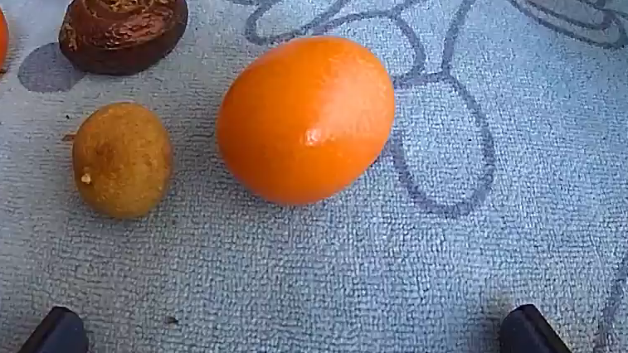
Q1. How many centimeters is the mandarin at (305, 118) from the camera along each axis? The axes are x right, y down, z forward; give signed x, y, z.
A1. (0.3, -1.1, 10.8)

